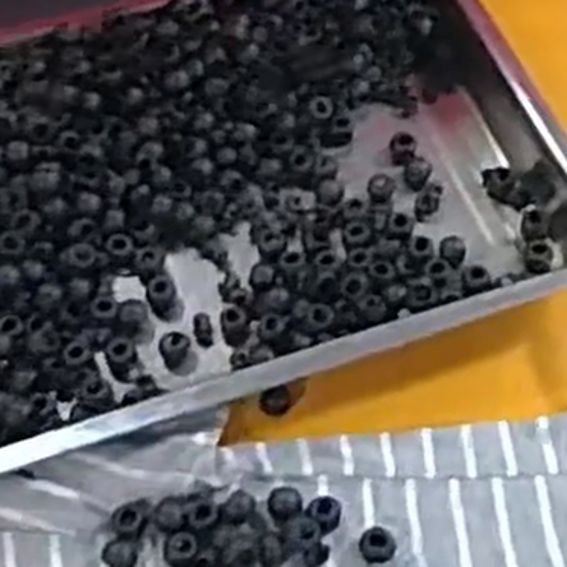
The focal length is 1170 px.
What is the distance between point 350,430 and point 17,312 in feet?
0.547

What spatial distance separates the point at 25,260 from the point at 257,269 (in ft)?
0.366

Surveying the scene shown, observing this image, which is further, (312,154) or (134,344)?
(312,154)

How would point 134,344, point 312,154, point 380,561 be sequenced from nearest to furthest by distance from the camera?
point 380,561 → point 134,344 → point 312,154

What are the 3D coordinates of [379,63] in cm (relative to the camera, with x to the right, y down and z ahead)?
(5.4, -12.4, 65.4)

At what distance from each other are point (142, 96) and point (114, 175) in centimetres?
4.6

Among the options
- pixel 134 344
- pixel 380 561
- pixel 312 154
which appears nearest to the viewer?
pixel 380 561

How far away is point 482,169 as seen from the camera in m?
0.617

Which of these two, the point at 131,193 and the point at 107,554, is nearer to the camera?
the point at 107,554

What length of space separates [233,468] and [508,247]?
18.4 cm

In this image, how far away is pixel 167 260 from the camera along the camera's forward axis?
594mm

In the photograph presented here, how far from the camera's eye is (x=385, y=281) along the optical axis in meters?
0.572

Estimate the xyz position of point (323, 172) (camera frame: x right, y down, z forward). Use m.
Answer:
(0.021, -0.059, 0.618)

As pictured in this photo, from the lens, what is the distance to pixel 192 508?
1.689 ft

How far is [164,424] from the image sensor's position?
20.43 inches

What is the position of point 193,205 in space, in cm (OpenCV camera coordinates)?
(-4.6, -4.0, 60.5)

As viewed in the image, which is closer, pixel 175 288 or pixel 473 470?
pixel 473 470

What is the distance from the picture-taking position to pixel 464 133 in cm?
64.0

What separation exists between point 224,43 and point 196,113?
0.044 meters

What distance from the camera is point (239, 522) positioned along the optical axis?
1.681 ft

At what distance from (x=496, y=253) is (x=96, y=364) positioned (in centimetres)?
20.5

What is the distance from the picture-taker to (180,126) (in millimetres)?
615

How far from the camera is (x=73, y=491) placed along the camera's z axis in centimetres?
51.6
